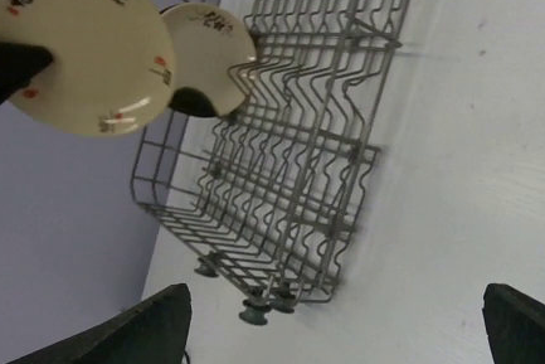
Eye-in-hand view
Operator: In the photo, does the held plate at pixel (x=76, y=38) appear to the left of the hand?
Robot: yes
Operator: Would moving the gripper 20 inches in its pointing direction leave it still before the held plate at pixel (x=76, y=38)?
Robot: no
